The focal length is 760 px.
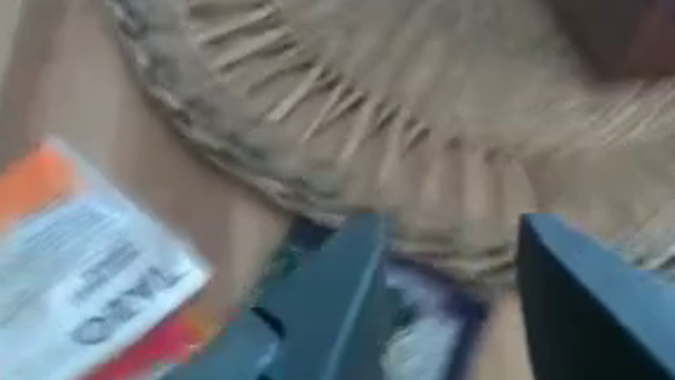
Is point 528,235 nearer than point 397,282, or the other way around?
point 528,235

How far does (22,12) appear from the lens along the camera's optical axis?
1.042ft

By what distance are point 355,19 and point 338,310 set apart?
0.895 feet

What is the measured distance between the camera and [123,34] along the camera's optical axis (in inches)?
12.31

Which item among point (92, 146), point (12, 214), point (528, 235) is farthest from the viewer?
point (92, 146)

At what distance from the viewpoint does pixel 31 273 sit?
24.6 centimetres

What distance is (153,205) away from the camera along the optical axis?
0.270 metres

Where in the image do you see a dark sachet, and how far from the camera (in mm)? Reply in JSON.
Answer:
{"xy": [413, 345], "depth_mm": 246}

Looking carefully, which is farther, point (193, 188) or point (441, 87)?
point (441, 87)

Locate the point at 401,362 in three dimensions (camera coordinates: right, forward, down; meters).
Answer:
(0.021, 0.243, 0.053)

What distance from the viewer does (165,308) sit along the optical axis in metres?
0.246

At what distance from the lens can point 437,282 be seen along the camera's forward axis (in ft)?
0.859

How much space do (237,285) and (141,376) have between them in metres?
0.041

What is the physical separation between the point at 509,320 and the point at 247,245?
93mm

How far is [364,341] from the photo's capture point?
0.079m

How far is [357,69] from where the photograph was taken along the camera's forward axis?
0.315 meters

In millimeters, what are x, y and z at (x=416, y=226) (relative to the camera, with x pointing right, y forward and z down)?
(28, 271, 12)

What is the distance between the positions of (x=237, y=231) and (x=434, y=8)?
0.483 ft
